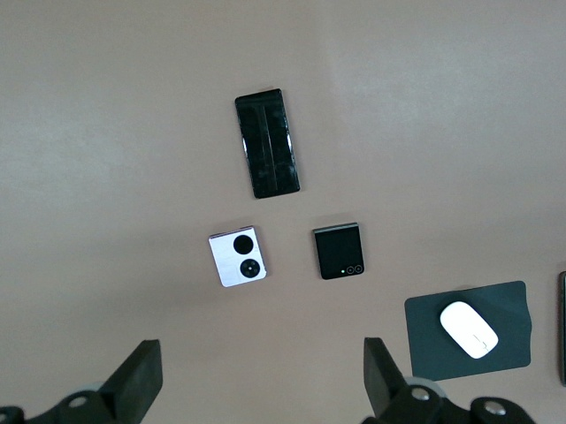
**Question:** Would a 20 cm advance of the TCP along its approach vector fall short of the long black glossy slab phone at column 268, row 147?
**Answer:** Yep

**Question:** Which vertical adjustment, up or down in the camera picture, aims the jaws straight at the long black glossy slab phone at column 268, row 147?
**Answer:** The answer is up.

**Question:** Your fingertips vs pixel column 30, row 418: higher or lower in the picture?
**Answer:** In the picture, the fingertips appear higher than pixel column 30, row 418.

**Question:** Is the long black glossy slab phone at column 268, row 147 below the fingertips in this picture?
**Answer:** Nope.

